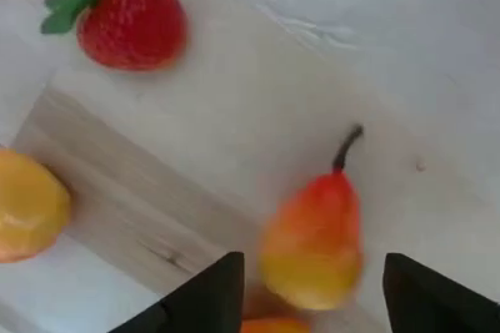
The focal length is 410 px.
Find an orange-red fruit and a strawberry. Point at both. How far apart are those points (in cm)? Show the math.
Orange-red fruit: at (3, 200), depth ≈ 10.1 cm
Strawberry: at (133, 28), depth ≈ 9.7 cm
Offset across the image ≈ 5.4 cm
Depth offset = 10.1 - 9.7 = 0.4 cm
Distance = √(offset across the image² + depth offset²) = √(5.4² + 0.4²) = 5.4 cm
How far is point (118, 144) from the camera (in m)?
0.12
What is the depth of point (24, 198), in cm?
10.4
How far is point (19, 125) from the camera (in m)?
0.12
